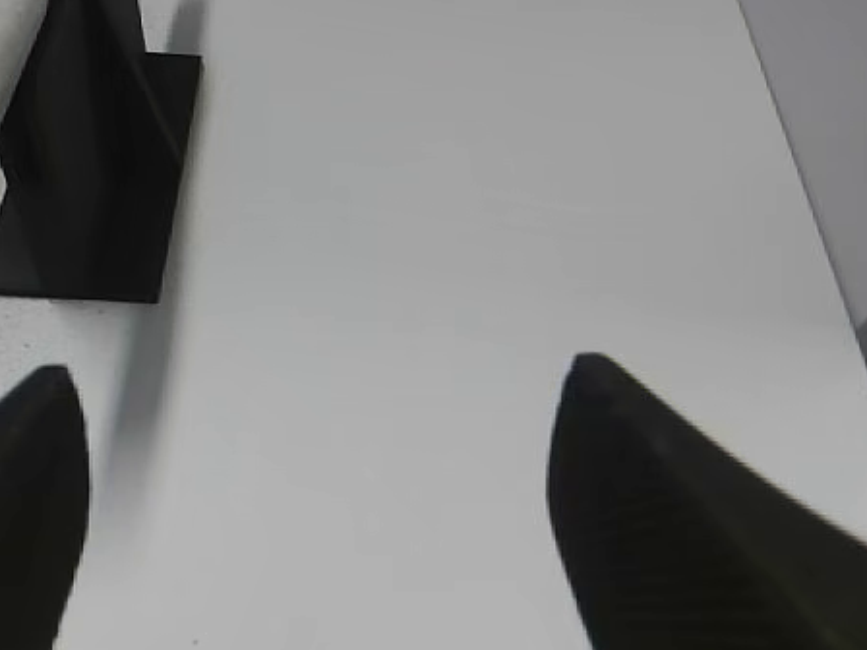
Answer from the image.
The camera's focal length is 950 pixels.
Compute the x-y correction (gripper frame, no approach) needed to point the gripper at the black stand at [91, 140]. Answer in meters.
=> Move 0.091 meters to the left and 0.050 meters down.
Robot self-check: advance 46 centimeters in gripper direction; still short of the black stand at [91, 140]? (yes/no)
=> No
